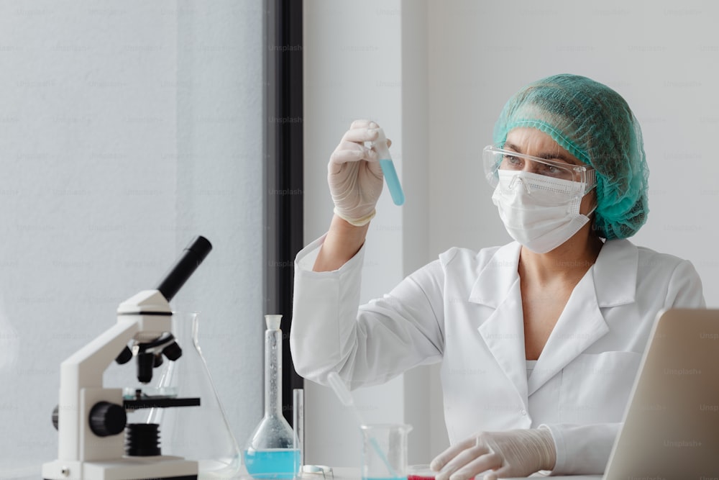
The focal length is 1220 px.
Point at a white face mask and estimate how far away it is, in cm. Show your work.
Pixel: (539, 209)
Edge pixels: (495, 190), (582, 227)
Size in pixels = sqrt((582 - 495)**2 + (227 - 190)**2) = 95 px
True size ~ 14.2 cm
Depth = focal length * true size / size in pixels = 1220 * 14.2 / 95 = 182.4 cm
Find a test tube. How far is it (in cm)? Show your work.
Pixel: (299, 422)
Edge pixels: (297, 388), (301, 471)
Size in pixels = sqrt((301 - 297)**2 + (471 - 388)**2) = 83 px
True size ~ 10.6 cm
Depth = focal length * true size / size in pixels = 1220 * 10.6 / 83 = 155.8 cm
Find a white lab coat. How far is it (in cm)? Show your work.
Pixel: (494, 338)
Edge pixels: (292, 327), (701, 306)
Size in pixels = sqrt((701 - 292)**2 + (327 - 306)**2) = 410 px
True size ~ 60.7 cm
Depth = focal length * true size / size in pixels = 1220 * 60.7 / 410 = 180.6 cm
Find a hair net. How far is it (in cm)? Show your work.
Pixel: (589, 142)
Edge pixels: (538, 81), (648, 212)
Size in pixels = sqrt((648 - 538)**2 + (212 - 81)**2) = 171 px
True size ~ 25.9 cm
Depth = focal length * true size / size in pixels = 1220 * 25.9 / 171 = 184.8 cm
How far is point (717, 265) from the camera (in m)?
2.367
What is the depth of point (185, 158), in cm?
215.8
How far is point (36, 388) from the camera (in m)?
1.759
